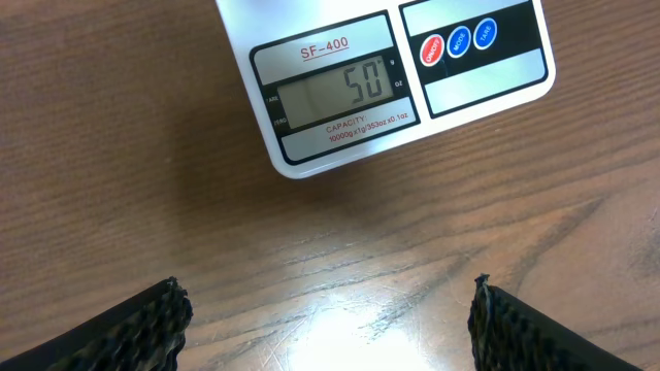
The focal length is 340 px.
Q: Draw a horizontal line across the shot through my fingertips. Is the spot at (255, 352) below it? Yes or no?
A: yes
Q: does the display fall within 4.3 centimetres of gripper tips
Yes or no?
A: no
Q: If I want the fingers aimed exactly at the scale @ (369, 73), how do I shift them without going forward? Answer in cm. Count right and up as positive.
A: (1.8, 5.1)
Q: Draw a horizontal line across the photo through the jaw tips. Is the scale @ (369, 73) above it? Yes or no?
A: yes
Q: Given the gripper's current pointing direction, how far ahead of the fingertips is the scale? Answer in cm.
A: 9.1
